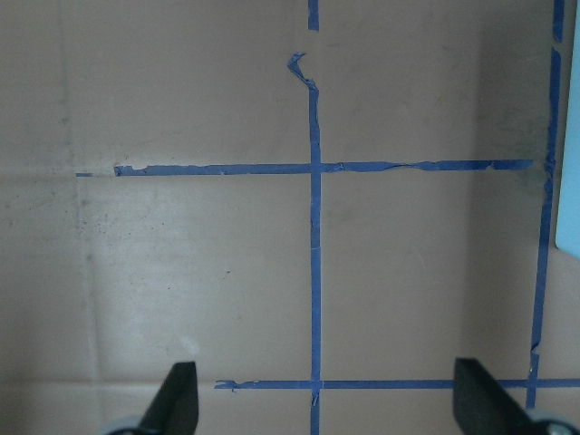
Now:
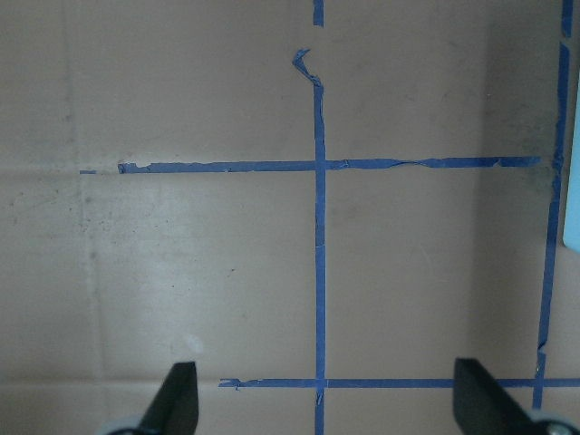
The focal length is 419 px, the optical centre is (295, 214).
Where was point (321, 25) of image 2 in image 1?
[316, 30]
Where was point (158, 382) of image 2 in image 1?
[154, 384]
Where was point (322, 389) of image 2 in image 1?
[317, 390]
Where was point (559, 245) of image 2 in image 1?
[552, 246]
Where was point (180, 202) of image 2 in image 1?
[176, 204]
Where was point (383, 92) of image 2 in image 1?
[378, 96]
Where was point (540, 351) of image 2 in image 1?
[533, 352]
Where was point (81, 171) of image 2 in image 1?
[77, 174]
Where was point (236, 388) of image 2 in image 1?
[232, 390]
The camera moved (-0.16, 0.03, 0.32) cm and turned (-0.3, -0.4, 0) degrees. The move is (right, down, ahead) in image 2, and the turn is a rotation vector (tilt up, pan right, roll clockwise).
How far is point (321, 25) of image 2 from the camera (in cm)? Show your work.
In image 1: (316, 30)
Lens distortion: small
Without the rotation = (316, 30) rotated by (0.3, 0.4, 0) degrees = (319, 27)
Disparity in x = 319 - 321 = -2 px, too small to triangulate
Estimated depth ≈ 40.8 cm
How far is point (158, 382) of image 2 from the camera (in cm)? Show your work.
In image 1: (154, 384)
Lens distortion: small
Without the rotation = (154, 384) rotated by (0.3, 0.4, 0) degrees = (158, 381)
Disparity in y = 381 - 382 = -1 px, too small to triangulate
Estimated depth ≈ 47.5 cm
